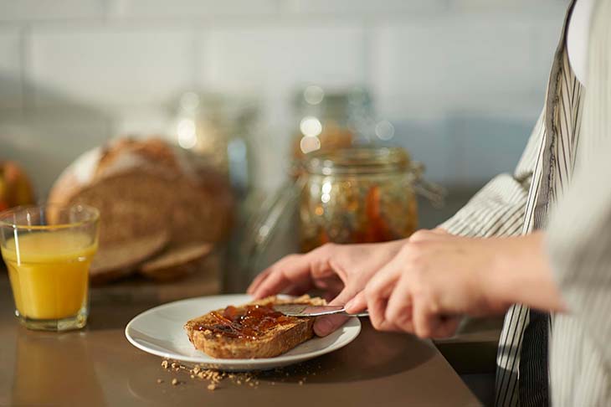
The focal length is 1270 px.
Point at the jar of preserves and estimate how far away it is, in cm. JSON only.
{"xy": [359, 197], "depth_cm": 133.4}
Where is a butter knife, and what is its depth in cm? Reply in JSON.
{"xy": [314, 310], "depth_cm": 113.4}
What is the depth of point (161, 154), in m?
1.55
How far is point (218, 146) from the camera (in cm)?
170.1
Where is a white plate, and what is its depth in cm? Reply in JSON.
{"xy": [179, 347], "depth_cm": 111.2}
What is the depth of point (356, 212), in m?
1.33
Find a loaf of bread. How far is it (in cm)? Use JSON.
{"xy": [147, 205], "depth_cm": 151.4}
